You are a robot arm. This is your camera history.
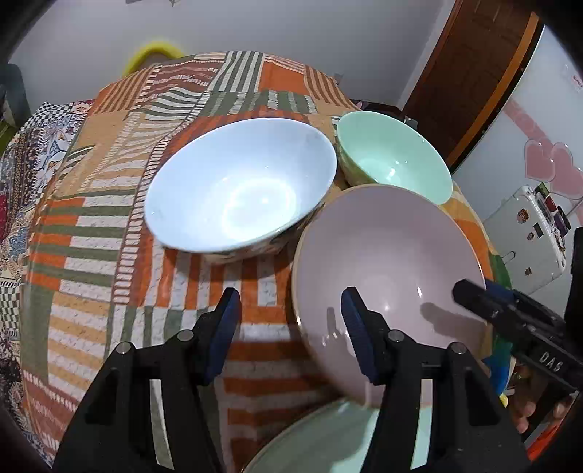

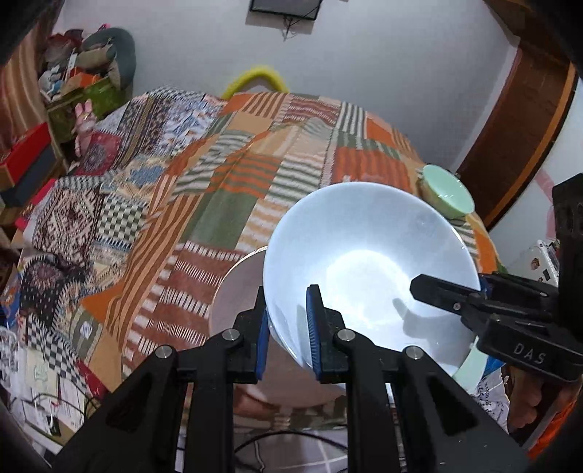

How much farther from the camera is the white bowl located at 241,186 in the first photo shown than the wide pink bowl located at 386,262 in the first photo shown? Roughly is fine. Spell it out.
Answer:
Twenty-nine millimetres.
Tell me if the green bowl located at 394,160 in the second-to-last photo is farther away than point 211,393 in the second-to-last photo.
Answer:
Yes.
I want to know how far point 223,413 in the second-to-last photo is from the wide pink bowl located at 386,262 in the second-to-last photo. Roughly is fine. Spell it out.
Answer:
One hundred sixty-eight millimetres.
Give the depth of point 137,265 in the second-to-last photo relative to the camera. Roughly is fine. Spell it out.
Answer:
One hundred fifty-seven millimetres.
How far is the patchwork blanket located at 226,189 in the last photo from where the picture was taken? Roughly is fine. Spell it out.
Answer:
Three hundred thirty-seven millimetres.
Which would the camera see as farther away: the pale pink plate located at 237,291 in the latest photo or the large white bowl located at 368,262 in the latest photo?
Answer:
The pale pink plate.
